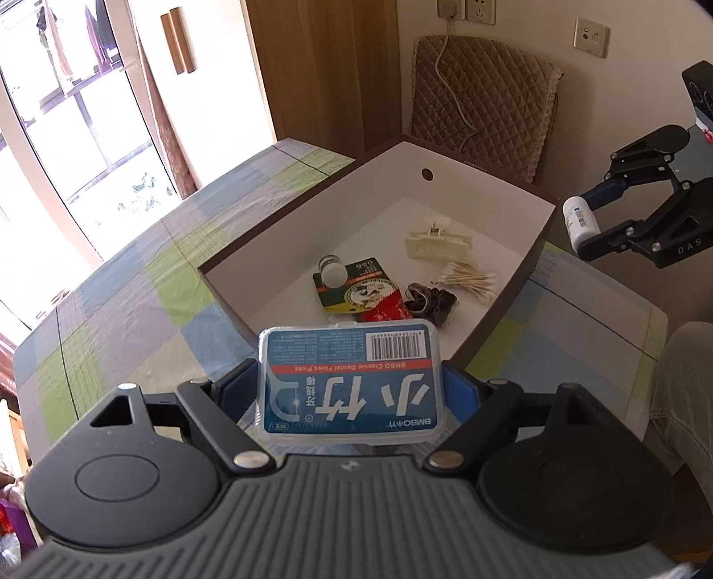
Need the farther of the blue dental floss pick box near (351, 356) and the quilted chair near (481, 98) from the camera. Answer in a sentence. As for the blue dental floss pick box near (351, 356) and the quilted chair near (481, 98), the farther away is the quilted chair.
Need the farther of the spot at (535, 467) and the cream clip near (439, 245) from the camera. Answer in a sentence. As for the spot at (535, 467) and the cream clip near (439, 245), the farther away is the cream clip near (439, 245).
Need the farther of the spot at (437, 146) and the spot at (402, 180) from the camera. Answer in a sentence. As for the spot at (437, 146) and the spot at (402, 180), the farther away is the spot at (402, 180).
Need the farther of the spot at (607, 354) and the spot at (439, 130) from the camera. Answer in a sentence. As for the spot at (607, 354) and the spot at (439, 130), the farther away is the spot at (439, 130).
Need the farther of the small bottle near (332, 271) and the spot at (319, 83) from the camera. Answer in a sentence. As for the small bottle near (332, 271) and the spot at (319, 83), the farther away is the spot at (319, 83).
How far into the scene is the spot at (619, 248), counting from the camera? Answer in a sentence. The depth at the spot at (619, 248) is 0.183 m.
